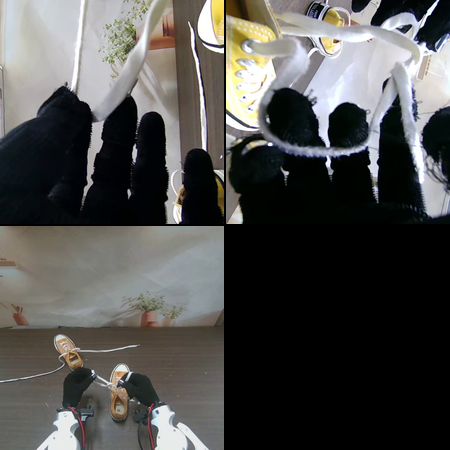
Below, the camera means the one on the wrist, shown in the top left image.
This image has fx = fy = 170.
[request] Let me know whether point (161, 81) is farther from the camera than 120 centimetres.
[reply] No
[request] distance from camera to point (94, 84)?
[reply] 49.4 centimetres
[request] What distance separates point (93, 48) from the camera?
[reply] 50.6 centimetres
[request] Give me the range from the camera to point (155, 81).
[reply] 48.1 centimetres
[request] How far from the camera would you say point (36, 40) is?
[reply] 51.7 centimetres
